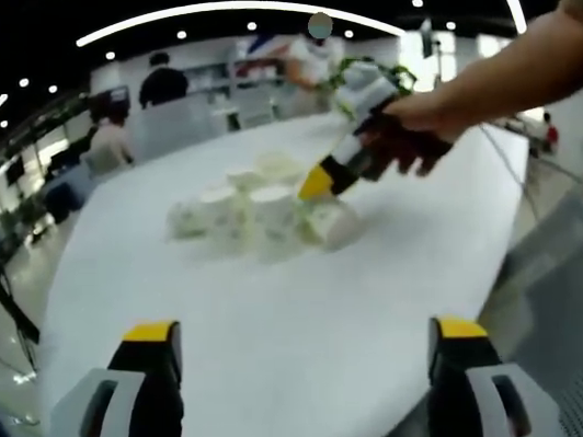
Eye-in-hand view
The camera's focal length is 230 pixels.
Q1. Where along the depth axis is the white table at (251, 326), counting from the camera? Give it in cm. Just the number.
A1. 21.3

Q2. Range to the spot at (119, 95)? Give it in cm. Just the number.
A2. 199.3

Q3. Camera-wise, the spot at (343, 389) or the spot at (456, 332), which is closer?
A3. spot at (456, 332)

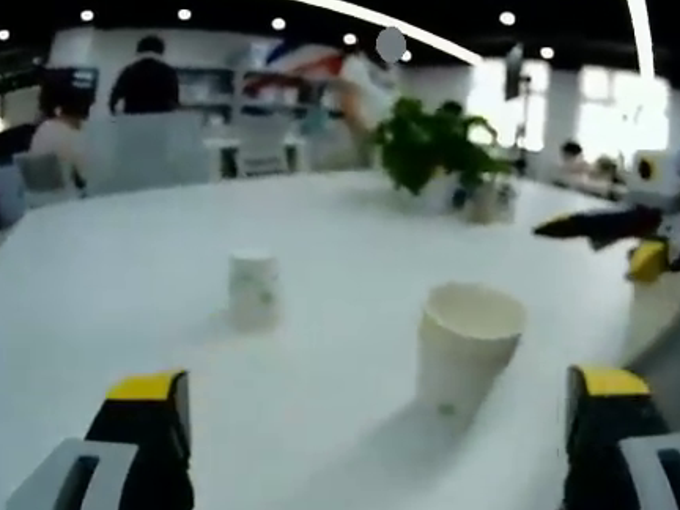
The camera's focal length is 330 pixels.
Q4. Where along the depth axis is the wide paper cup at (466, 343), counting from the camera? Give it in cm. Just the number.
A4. 19.0

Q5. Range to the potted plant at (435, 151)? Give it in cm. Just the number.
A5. 77.5

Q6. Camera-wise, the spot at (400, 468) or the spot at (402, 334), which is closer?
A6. spot at (400, 468)

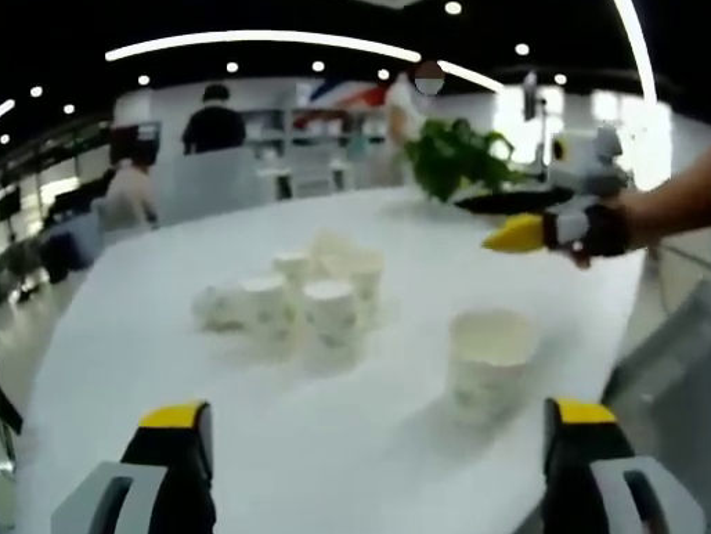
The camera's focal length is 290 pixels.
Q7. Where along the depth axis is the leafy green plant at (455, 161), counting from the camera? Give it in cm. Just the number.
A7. 73.4

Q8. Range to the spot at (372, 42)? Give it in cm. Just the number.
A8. 372.7

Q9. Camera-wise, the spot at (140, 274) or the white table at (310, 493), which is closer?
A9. white table at (310, 493)

